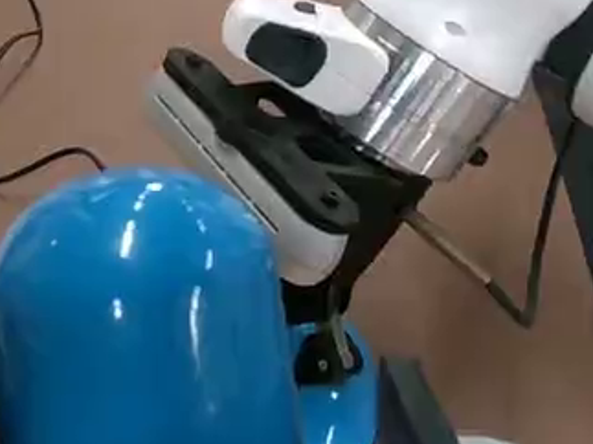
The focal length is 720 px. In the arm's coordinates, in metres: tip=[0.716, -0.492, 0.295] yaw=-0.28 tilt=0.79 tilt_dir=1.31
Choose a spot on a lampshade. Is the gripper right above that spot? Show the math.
Lampshade: at (136, 369)
Going straight down, the gripper lands at: (191, 371)
Gap right in the picture ≈ -0.007 m
Gap up in the picture ≈ -0.012 m
Picture right, in the arm's axes = (cos(yaw), sin(yaw)) = (cos(-0.28), sin(-0.28)) = (0.961, -0.276)
Picture up, in the arm's axes = (-sin(yaw), cos(yaw)) = (0.276, 0.961)
Move = gap right * picture right + gap up * picture up = -0.007 * (0.961, -0.276) + (-0.012) * (0.276, 0.961) = (-0.010, -0.010) m
Target = tip + move = (0.716, -0.492) + (-0.010, -0.010) = (0.706, -0.502) m
Distance to move = sqrt((-0.010)^2 + (-0.010)^2) = 0.014 m
Lined up (within 0.02 m)? 0.014 < 0.02, so yes
